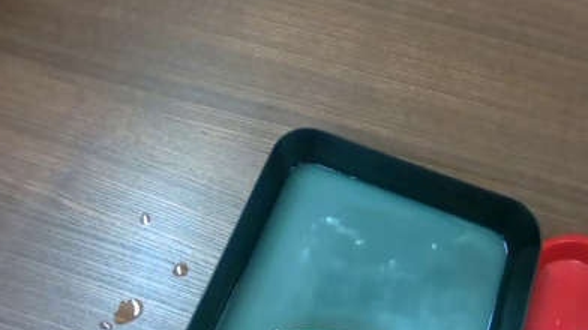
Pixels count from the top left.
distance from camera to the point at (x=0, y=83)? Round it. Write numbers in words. Forty-two centimetres
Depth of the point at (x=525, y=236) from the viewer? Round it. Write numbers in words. Thirty-one centimetres
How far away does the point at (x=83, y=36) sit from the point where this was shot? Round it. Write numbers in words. Forty-four centimetres
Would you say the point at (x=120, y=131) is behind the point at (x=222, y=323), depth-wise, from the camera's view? Yes
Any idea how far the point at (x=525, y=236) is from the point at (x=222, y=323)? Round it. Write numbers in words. Twenty-one centimetres
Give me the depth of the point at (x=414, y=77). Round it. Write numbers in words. Forty-one centimetres
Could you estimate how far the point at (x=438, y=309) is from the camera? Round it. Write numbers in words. Thirty-two centimetres
